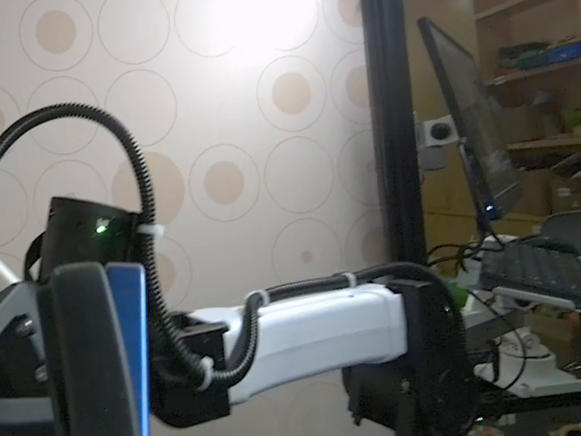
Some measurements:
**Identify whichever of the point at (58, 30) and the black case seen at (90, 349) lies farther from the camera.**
The point at (58, 30)

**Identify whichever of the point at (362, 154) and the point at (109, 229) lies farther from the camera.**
The point at (362, 154)

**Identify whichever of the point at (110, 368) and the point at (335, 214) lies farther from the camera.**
The point at (335, 214)

